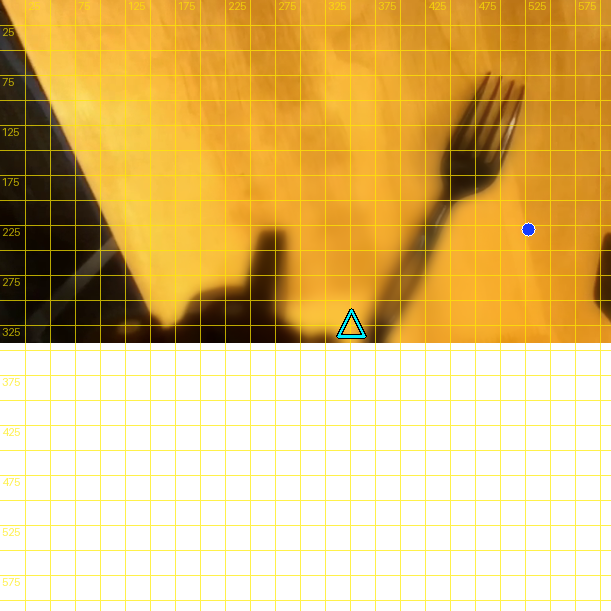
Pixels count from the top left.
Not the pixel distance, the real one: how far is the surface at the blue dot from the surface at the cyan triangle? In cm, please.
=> Roughly 11.5 centimetres.
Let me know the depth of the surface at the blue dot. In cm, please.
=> Roughly 30.3 centimetres.
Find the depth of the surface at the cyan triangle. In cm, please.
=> Roughly 33.8 centimetres.
